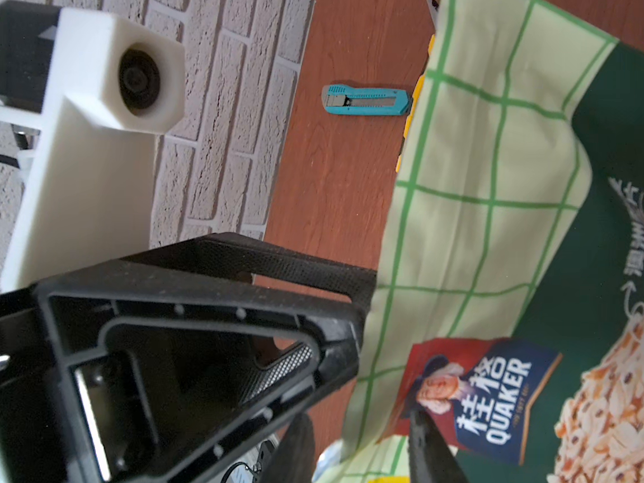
What offset, measured in the gripper's frame, separates the fingertips from the teal cutter at 347,100?
In gripper coordinates, the offset from the fingertips to the teal cutter at 347,100 is 0.025 meters left, 0.007 meters up and 0.409 meters forward.
